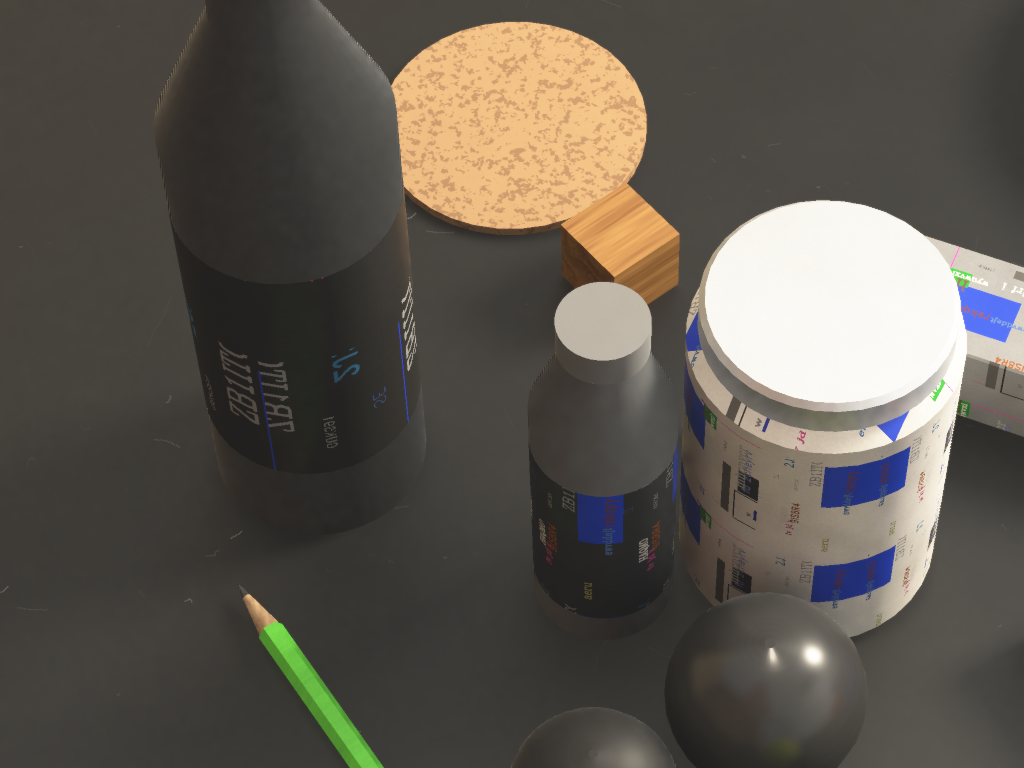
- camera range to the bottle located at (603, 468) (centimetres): 95.7
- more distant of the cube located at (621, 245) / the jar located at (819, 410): cube
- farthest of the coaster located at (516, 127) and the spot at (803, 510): coaster located at (516, 127)
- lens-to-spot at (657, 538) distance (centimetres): 100.6
